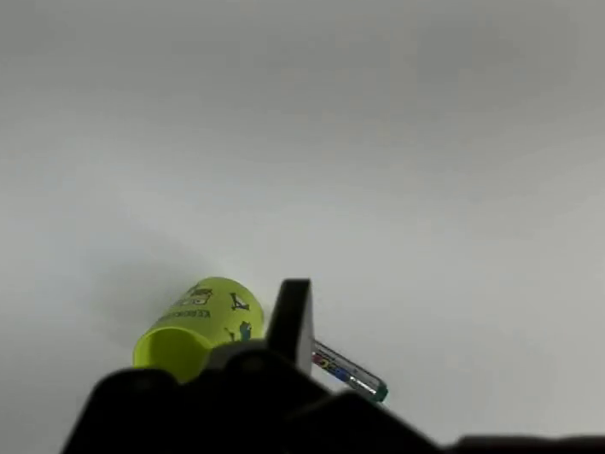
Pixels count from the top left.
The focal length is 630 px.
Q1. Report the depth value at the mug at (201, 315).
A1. 547mm

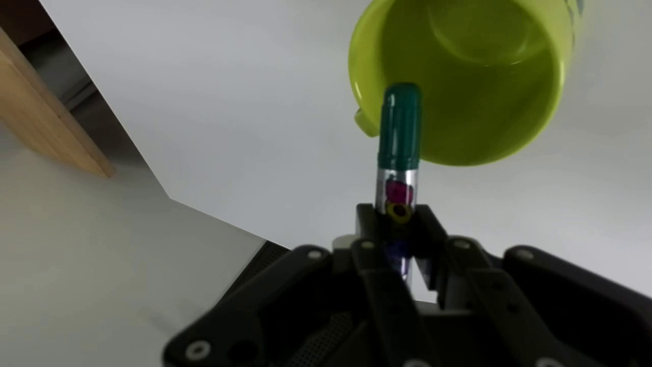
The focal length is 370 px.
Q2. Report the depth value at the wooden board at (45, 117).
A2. 998mm

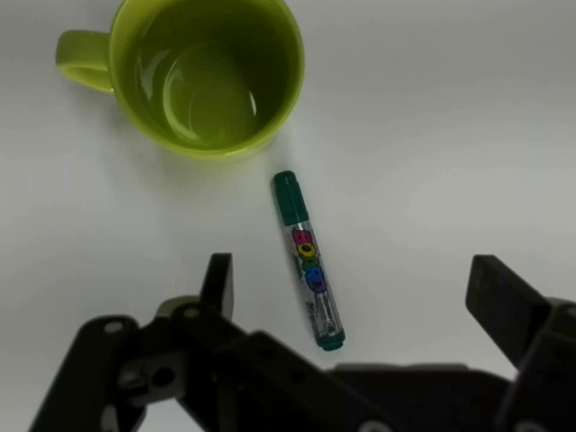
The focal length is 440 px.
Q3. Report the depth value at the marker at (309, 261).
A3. 279mm

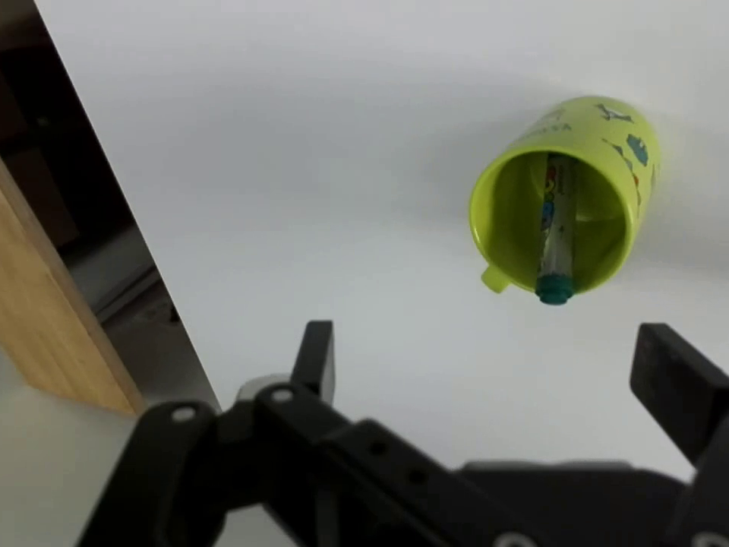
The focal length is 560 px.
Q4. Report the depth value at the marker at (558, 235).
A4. 298mm

